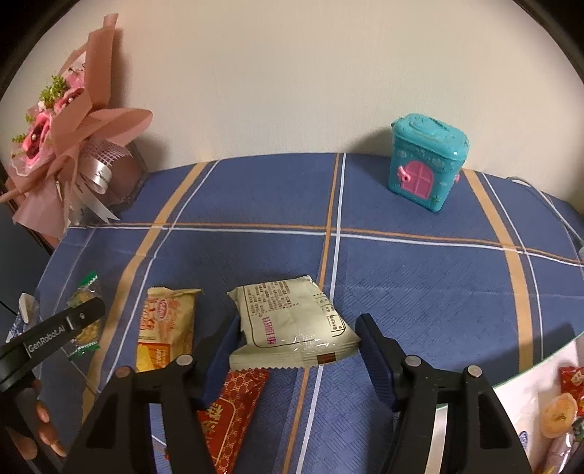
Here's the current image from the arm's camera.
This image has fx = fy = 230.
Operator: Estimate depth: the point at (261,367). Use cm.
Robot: 9.3
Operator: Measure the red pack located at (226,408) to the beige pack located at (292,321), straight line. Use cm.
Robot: 9.3
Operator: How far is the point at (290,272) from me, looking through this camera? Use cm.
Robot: 19.2
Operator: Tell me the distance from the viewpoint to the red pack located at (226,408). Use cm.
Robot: 12.7
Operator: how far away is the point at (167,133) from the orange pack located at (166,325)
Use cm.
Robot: 33.3
